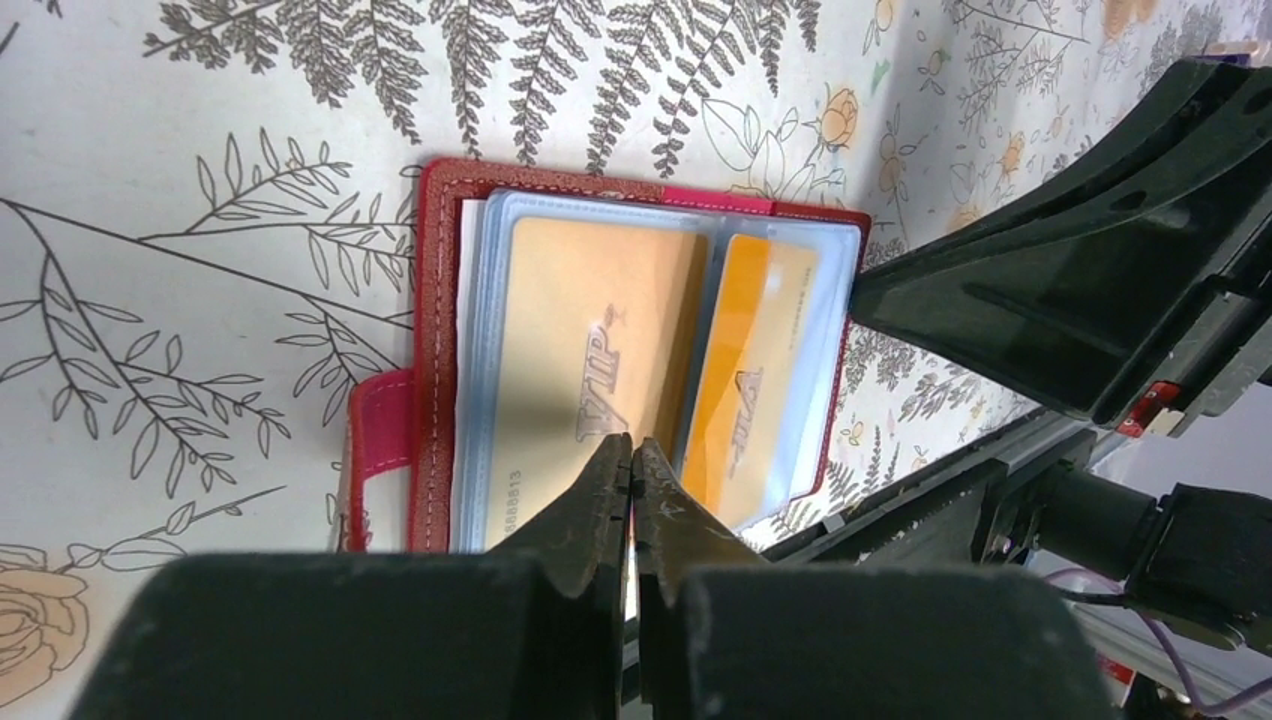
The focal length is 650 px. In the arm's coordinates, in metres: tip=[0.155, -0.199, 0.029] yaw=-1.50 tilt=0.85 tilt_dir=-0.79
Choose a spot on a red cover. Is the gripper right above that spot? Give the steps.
Red cover: at (456, 180)
Where the gripper would land: (584, 422)
Offset right in the picture ≈ -0.028 m
Offset up in the picture ≈ 0.060 m
Picture right, in the arm's axes = (cos(yaw), sin(yaw)) = (cos(-1.50), sin(-1.50)) = (0.071, -0.997)
Picture up, in the arm's axes = (-sin(yaw), cos(yaw)) = (0.997, 0.071)
Move = offset right × picture right + offset up × picture up = -0.028 × (0.071, -0.997) + 0.060 × (0.997, 0.071) = (0.058, 0.032) m
Goal = tip + move = (0.155, -0.199) + (0.058, 0.032) = (0.213, -0.167) m
Length of the move = √(0.058² + 0.032²) = 0.066 m
Lined up (within 0.02 m)? 0.066 ≥ 0.02, so no
